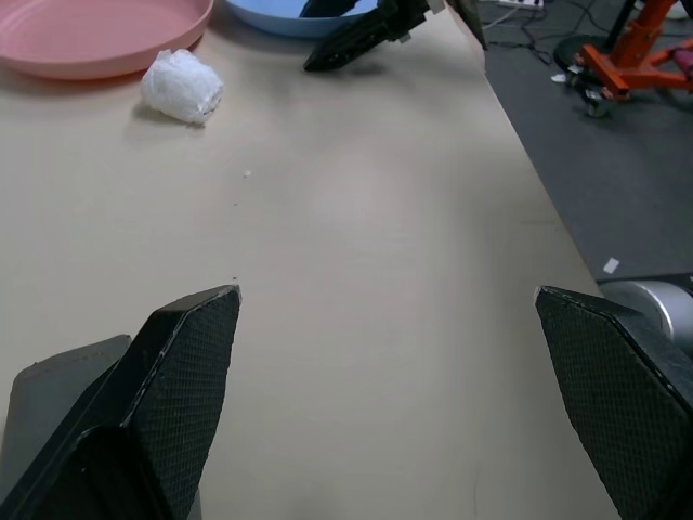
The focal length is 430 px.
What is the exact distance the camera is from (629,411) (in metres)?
0.068

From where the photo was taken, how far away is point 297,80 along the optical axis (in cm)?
33.8

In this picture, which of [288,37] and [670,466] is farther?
[288,37]

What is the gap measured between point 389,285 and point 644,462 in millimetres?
155

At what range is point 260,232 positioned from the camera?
0.775 feet

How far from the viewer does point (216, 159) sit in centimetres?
27.6

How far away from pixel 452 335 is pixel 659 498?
13.8 cm

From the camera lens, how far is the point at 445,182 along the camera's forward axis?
0.267m

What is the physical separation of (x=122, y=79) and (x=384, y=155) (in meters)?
0.219

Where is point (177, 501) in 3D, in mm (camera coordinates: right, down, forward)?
(-26, 37, 66)

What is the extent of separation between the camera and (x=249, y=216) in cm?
24.4

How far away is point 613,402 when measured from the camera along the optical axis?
0.072 m

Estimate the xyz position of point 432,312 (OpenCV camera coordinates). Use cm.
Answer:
(4.2, 2.4, 20.7)

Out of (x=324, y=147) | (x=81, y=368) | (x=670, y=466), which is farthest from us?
(x=324, y=147)

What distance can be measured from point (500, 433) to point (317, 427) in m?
0.074

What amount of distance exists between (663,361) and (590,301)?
0.022 m

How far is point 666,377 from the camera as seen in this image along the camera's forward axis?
0.202ft

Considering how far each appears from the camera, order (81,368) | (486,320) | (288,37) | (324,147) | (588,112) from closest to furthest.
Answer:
1. (81,368)
2. (486,320)
3. (324,147)
4. (288,37)
5. (588,112)

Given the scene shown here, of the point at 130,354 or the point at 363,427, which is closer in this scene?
the point at 130,354

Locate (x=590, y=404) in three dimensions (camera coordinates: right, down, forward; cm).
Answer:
(4.6, 2.7, 7.9)

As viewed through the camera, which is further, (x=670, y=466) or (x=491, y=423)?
(x=491, y=423)

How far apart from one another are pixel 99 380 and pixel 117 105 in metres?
0.309

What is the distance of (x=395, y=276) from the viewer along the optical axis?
8.64 inches
